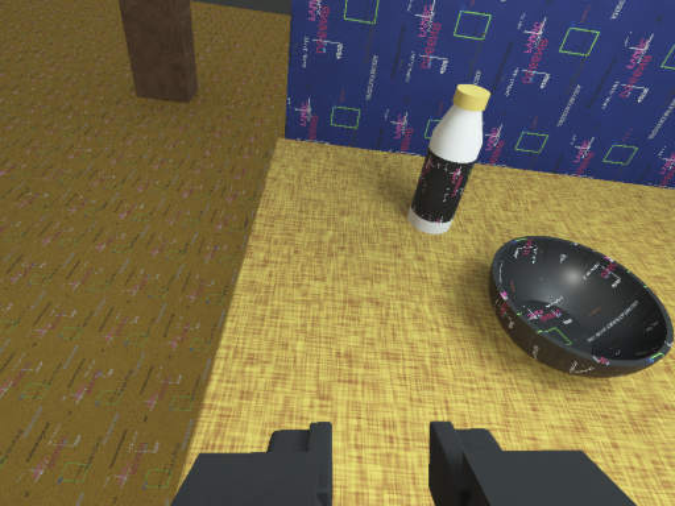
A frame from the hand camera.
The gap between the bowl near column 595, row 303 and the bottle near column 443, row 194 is 7.7 cm.
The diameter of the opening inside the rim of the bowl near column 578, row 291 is 13.0 cm.
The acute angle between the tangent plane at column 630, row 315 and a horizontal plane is 64°.
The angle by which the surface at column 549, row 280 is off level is 51°.
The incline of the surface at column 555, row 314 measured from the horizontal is 1°.
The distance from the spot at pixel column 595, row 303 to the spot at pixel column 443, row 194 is 17.0 cm.
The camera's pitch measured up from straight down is 49°.
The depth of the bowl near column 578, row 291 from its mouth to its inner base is 5.1 cm.
